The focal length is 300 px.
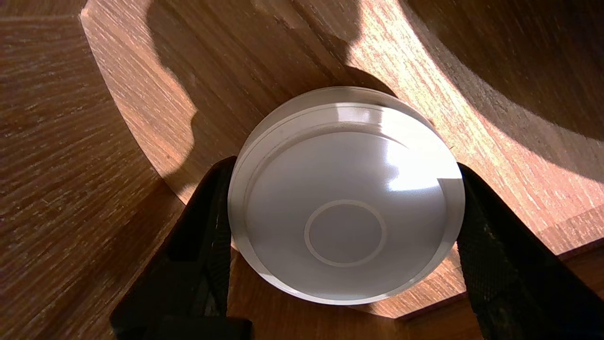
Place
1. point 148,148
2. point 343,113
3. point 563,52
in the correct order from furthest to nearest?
point 148,148 → point 563,52 → point 343,113

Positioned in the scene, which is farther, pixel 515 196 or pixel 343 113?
pixel 515 196

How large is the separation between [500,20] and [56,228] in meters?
0.19

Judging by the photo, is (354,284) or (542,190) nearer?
(354,284)

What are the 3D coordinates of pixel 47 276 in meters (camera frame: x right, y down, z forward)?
(-0.097, 0.040, 0.115)

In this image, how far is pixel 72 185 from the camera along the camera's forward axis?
0.422ft

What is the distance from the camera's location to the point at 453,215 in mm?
90

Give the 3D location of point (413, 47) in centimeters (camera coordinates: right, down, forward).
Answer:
(4.3, -4.9, 12.0)

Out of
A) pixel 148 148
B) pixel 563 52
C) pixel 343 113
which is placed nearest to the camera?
pixel 343 113

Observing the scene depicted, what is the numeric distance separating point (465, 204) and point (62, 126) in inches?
6.21

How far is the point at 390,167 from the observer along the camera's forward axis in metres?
0.08

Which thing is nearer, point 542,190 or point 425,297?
point 542,190

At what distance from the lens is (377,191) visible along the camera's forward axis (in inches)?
3.35

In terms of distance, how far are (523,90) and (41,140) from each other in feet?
0.63

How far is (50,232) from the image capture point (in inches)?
4.65

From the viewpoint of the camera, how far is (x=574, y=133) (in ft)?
0.41

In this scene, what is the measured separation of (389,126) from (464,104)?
0.07 m

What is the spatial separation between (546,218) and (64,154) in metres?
0.22

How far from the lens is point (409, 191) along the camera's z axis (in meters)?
0.09

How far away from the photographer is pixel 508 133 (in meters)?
0.13

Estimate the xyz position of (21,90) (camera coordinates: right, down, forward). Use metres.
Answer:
(-0.107, -0.031, 0.115)

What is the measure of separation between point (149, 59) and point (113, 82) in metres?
0.02

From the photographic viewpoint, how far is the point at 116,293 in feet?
0.45
